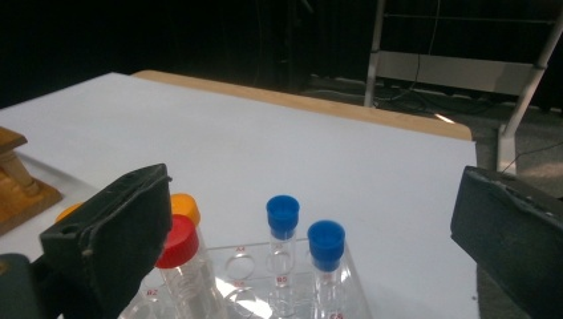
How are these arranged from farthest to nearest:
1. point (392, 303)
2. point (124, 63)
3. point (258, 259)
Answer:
point (124, 63)
point (392, 303)
point (258, 259)

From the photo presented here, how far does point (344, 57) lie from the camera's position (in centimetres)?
220.6

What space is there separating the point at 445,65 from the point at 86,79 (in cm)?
178.6

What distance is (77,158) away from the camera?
406 mm

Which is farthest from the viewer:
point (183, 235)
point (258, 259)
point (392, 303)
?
point (392, 303)

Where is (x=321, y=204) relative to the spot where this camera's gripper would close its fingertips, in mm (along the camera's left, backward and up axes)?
(-35, -198, -42)

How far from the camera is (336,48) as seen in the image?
2.19 meters

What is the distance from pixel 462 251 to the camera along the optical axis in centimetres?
25.3

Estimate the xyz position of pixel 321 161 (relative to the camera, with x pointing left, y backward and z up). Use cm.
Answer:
(-5.3, -37.5, -0.3)

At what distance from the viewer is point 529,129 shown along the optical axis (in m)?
1.60

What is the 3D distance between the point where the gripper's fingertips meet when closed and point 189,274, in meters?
0.08

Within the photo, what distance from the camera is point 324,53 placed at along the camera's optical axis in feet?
7.35

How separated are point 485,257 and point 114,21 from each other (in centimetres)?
172.9

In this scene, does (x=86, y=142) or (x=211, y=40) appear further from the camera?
(x=211, y=40)

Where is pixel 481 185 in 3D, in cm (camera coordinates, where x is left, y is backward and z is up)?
(-5.2, -7.5, -0.7)

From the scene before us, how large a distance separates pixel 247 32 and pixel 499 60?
1.49m

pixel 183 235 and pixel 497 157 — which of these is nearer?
pixel 183 235

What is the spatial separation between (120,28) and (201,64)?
0.46 meters

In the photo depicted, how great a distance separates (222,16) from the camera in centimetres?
155.1

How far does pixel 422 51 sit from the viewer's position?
184.4 centimetres

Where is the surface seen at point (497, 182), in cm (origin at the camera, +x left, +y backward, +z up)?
(-5.4, -7.1, -0.6)

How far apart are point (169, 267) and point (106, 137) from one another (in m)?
0.40

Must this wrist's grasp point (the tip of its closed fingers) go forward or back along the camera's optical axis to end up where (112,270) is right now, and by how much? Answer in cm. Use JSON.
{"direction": "back", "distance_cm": 5.2}

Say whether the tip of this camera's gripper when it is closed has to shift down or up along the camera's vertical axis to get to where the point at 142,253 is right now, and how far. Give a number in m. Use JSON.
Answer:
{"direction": "down", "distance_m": 0.017}

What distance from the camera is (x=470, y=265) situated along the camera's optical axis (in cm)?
24.2

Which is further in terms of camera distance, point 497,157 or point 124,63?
point 124,63

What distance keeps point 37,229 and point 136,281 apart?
0.32 meters
